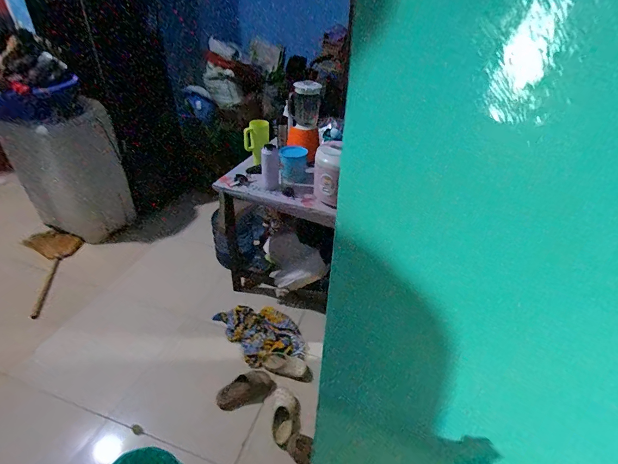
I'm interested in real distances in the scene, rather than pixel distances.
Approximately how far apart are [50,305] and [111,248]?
1.600ft

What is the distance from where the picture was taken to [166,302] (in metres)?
2.096

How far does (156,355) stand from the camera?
1.891m

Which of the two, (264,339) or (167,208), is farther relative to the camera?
(167,208)

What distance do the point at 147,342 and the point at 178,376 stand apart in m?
0.278

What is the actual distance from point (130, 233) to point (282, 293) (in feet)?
3.971

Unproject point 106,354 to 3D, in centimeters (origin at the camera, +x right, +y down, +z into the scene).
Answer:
(-109.7, 66.4, 187.6)

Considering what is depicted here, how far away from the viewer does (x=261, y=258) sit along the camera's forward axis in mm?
2101

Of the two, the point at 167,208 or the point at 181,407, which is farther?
the point at 167,208

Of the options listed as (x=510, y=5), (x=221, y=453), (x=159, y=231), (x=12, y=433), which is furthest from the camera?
(x=159, y=231)

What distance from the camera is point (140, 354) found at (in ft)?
6.246

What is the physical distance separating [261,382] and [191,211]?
1282mm

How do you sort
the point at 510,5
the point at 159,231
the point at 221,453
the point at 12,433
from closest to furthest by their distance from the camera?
the point at 510,5
the point at 221,453
the point at 12,433
the point at 159,231

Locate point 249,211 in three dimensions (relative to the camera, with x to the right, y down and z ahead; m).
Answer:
(-0.337, -0.118, 1.959)

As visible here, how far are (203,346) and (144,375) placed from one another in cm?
31.6

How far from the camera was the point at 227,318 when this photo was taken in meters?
1.899

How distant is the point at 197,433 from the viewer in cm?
149.4

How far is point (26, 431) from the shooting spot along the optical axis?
1.659m

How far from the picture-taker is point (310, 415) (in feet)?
4.745

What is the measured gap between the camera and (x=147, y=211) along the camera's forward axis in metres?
2.310

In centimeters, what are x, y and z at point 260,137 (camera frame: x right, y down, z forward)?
(-25.5, -50.0, 183.7)

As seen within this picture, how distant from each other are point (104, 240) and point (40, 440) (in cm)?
123.0

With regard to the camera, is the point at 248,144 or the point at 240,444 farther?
the point at 248,144
